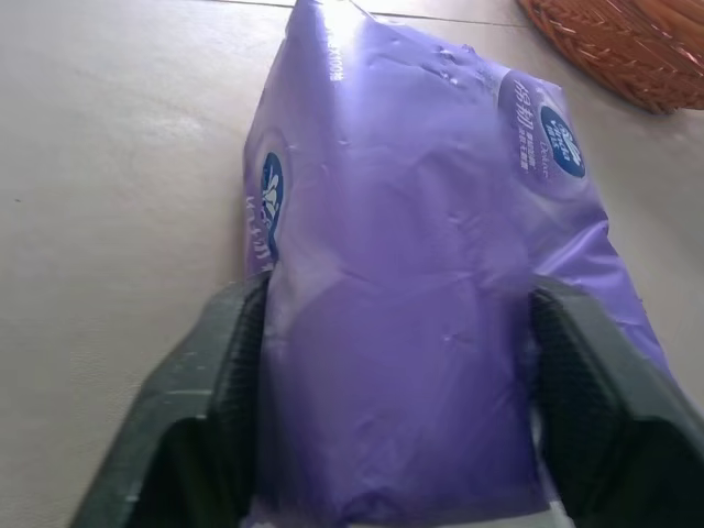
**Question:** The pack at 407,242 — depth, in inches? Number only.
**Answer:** 3.1

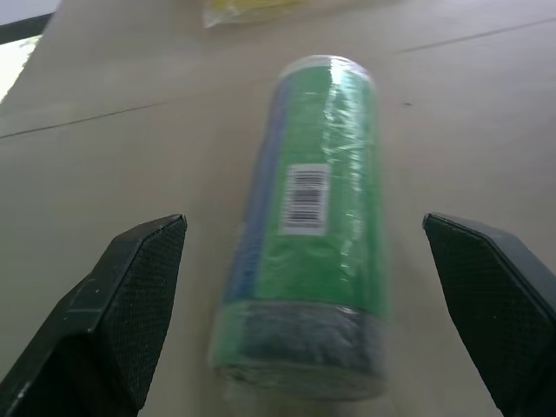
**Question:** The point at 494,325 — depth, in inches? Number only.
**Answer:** 2.7

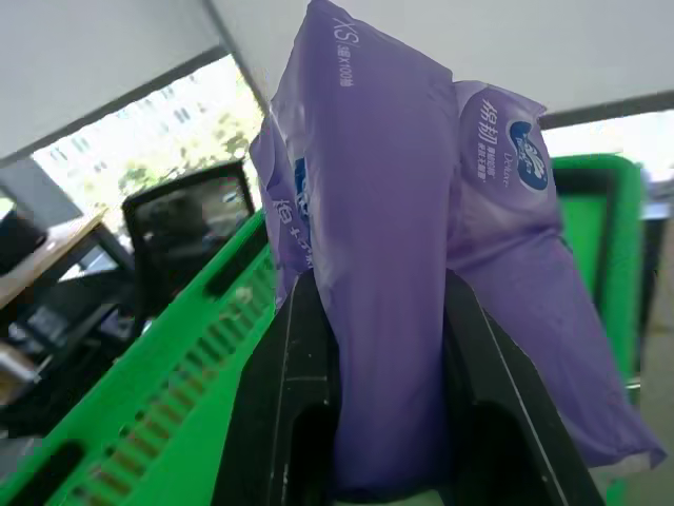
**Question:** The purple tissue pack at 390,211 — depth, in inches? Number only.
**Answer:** 2.9

